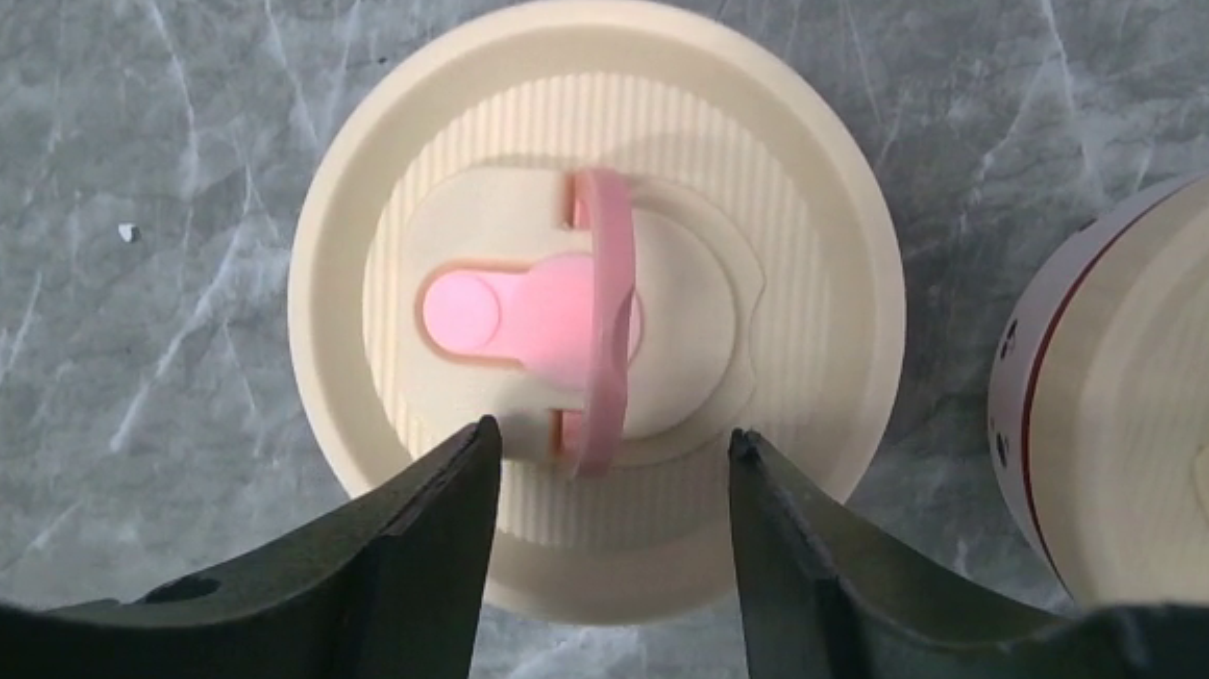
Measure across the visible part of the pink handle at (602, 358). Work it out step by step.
Physical span ≈ 5.2 cm
Endpoints: (602, 471), (604, 169)
Span in the image = √((604 - 602)² + (471 - 169)²) = 302 px
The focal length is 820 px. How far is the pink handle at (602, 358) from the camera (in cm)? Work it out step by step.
Depth = focal length · physical span / span in the image = 820 · 5.2 / 302 = 14.1 cm
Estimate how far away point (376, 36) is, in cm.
22.1
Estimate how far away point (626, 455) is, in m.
0.153
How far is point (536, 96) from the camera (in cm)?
15.2
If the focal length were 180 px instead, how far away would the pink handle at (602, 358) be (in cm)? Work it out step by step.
Depth = focal length · physical span / span in the image = 180 · 5.2 / 302 = 3.1 cm
